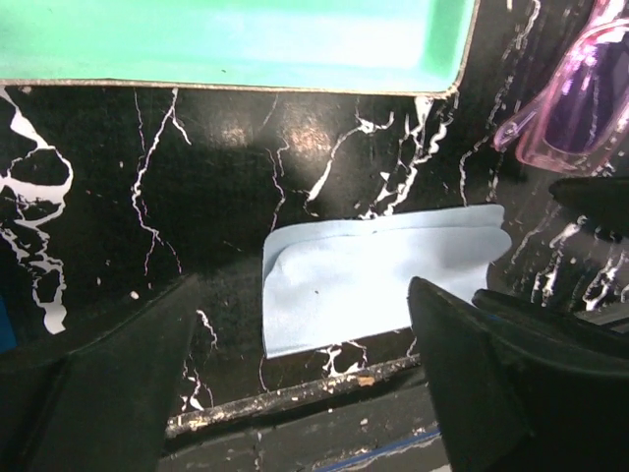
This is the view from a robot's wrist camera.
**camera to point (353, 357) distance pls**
22.8 cm.

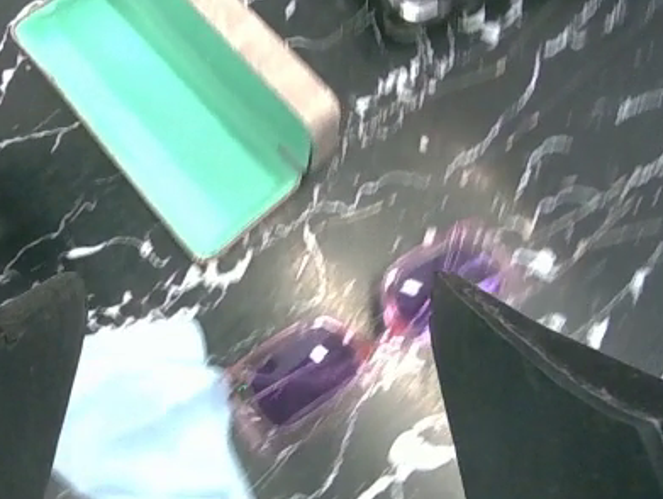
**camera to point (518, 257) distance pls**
33.8 cm.

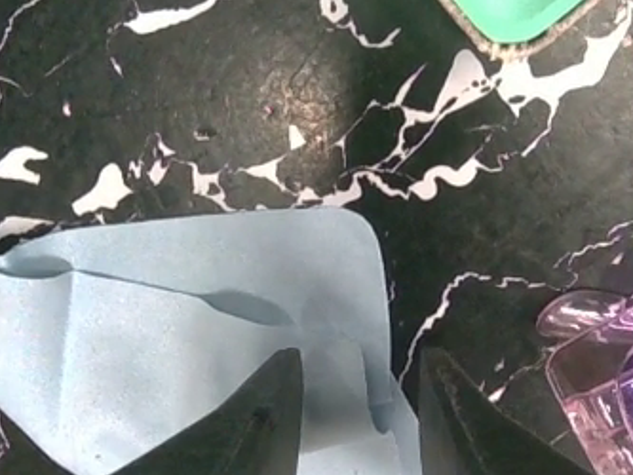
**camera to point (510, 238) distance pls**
14.4 cm.

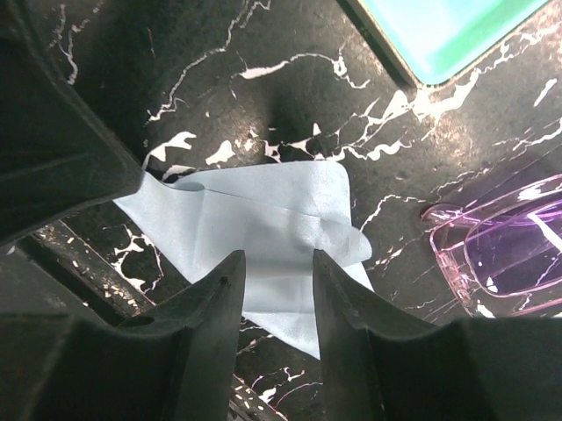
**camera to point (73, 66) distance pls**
14.4 cm.

